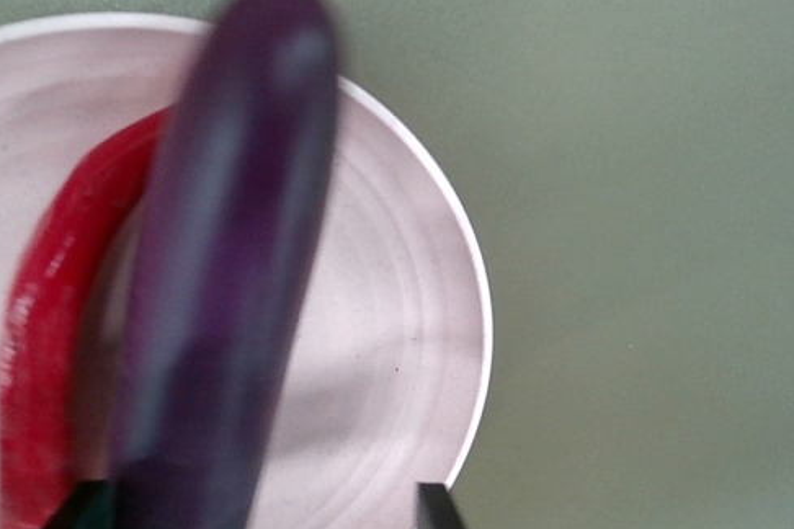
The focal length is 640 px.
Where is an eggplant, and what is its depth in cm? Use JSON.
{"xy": [218, 342], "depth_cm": 14.2}
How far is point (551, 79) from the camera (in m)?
0.194
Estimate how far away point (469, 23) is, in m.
0.181
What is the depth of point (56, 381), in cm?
15.3
